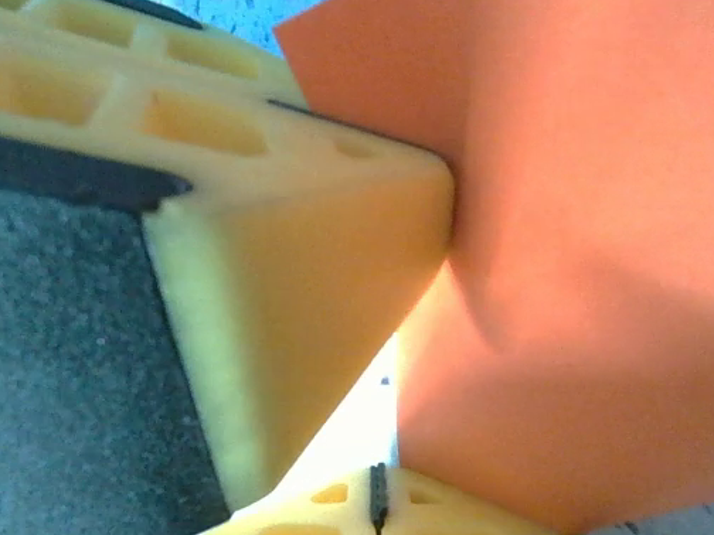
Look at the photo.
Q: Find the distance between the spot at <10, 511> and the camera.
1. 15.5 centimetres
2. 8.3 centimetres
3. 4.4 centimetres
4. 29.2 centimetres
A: 3. 4.4 centimetres
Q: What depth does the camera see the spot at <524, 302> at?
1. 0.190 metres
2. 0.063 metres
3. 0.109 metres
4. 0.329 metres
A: 2. 0.063 metres
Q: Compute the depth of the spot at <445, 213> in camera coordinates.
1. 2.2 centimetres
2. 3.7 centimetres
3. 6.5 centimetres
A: 3. 6.5 centimetres
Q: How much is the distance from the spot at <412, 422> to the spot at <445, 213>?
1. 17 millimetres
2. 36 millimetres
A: 2. 36 millimetres
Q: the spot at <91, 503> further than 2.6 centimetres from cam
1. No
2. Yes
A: 2. Yes
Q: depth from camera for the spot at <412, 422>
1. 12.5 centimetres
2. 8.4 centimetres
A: 2. 8.4 centimetres
